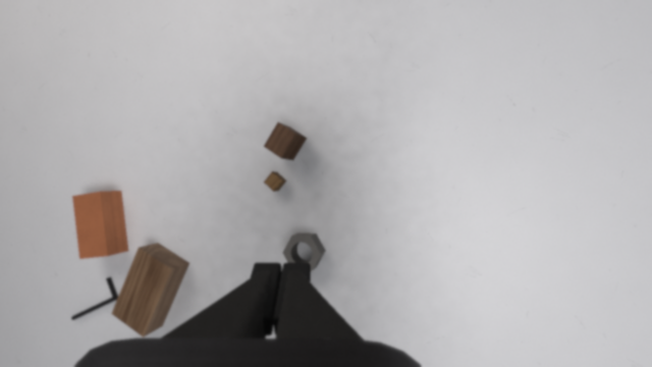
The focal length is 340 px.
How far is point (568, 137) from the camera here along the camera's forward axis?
31.9 centimetres

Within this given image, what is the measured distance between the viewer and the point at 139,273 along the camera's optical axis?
1.345 feet

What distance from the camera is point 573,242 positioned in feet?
1.05

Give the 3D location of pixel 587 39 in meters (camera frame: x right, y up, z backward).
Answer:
(0.243, 0.134, -0.314)

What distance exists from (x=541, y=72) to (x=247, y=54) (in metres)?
0.32

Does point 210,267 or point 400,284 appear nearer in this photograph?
point 400,284

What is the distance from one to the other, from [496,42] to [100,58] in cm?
49.6

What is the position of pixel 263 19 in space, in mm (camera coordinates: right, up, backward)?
(-74, 193, -400)

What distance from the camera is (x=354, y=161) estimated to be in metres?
0.37

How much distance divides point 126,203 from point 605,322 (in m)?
0.55

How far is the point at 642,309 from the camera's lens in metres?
0.30

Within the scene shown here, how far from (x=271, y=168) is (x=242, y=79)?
0.375ft

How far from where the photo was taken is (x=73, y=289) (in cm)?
48.0

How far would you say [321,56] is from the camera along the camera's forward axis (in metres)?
0.38

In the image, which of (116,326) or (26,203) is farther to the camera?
(26,203)

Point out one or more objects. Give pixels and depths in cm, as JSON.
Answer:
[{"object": "hex key", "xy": [101, 304], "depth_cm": 46.0}, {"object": "nut", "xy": [310, 240], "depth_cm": 36.5}, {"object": "cube", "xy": [275, 180], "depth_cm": 38.0}, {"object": "block", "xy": [284, 142], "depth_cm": 35.4}]

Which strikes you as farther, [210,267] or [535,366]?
[210,267]

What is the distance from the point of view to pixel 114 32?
1.499 feet
